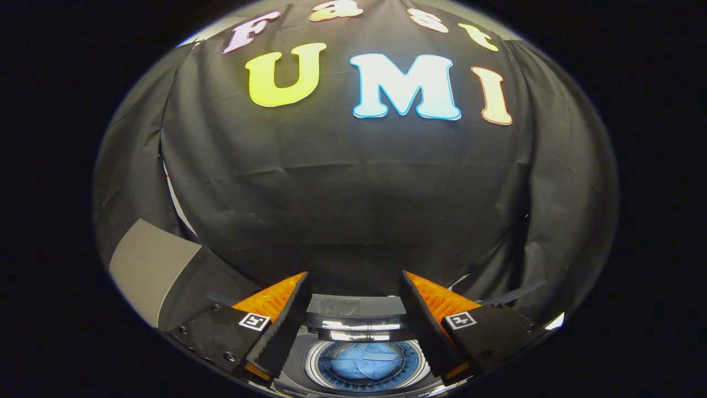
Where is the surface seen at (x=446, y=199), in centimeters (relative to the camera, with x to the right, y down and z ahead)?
(33.5, -3.2, 63.1)

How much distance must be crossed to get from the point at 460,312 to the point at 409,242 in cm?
69.1

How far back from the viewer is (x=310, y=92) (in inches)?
19.54

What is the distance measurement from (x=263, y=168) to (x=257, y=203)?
0.560 feet

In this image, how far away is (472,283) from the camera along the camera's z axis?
0.789 m

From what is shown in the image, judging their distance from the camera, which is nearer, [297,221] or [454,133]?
[454,133]

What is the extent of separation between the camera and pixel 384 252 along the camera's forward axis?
2.524ft

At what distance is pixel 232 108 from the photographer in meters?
0.475

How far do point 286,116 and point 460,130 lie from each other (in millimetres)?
611

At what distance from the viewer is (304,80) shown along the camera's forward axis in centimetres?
47.3

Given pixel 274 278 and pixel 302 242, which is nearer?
pixel 302 242

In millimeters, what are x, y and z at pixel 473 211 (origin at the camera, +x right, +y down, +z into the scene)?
(482, 26, 653)

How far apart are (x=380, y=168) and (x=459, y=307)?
1.859 feet

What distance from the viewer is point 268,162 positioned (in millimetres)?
608

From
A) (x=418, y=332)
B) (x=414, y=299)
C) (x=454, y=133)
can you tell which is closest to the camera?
(x=418, y=332)

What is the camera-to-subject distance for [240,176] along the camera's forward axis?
0.614m

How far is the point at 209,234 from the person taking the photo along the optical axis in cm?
64.9
